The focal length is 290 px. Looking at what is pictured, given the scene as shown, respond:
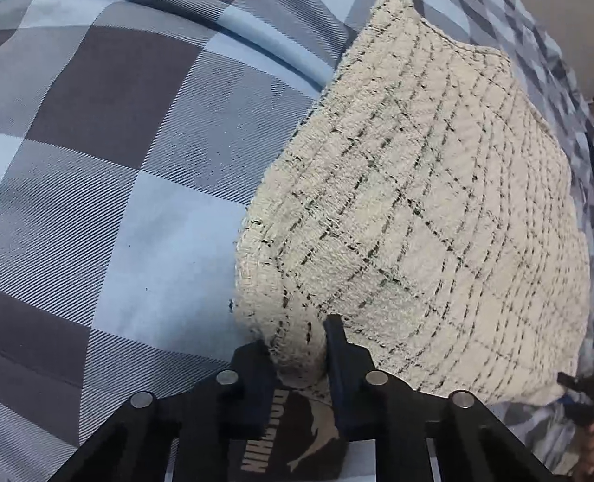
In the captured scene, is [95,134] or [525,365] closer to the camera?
[95,134]

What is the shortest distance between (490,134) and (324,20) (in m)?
0.147

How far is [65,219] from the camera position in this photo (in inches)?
3.76

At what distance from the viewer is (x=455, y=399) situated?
2.51 inches

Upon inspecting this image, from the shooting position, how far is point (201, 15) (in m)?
0.119

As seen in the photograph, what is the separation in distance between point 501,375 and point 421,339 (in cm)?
10.0

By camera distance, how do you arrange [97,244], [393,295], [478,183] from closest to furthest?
[97,244], [393,295], [478,183]

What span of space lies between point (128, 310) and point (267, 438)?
0.302ft

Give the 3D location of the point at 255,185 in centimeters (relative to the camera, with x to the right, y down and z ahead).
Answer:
(-1.9, -2.5, 12.8)

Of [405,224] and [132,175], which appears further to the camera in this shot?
[405,224]

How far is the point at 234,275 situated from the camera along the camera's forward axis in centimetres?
12.1

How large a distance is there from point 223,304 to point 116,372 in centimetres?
6.1

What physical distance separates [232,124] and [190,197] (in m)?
0.041

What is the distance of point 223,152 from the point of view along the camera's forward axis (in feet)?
0.406

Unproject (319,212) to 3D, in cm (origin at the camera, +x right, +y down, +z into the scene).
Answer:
(0.9, -1.1, 11.7)

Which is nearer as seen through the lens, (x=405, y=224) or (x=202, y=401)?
(x=202, y=401)

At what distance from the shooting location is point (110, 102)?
10.4 cm

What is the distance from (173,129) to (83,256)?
2.74 inches

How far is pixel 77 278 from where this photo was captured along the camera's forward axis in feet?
0.317

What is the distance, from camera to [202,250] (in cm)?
11.8

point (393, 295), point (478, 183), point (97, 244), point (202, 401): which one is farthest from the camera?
point (478, 183)

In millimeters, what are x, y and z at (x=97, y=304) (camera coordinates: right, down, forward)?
(-86, 27, 99)

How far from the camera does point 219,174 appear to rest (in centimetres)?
12.2
